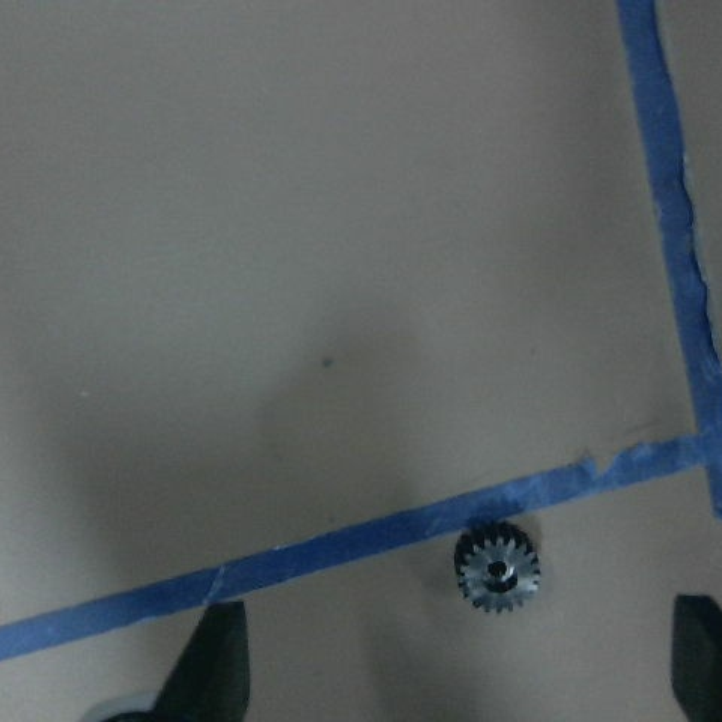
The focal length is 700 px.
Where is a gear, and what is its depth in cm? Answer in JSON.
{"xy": [495, 557], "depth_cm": 18.0}
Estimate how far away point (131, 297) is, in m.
0.173
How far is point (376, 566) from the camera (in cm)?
19.0
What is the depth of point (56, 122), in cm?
16.4
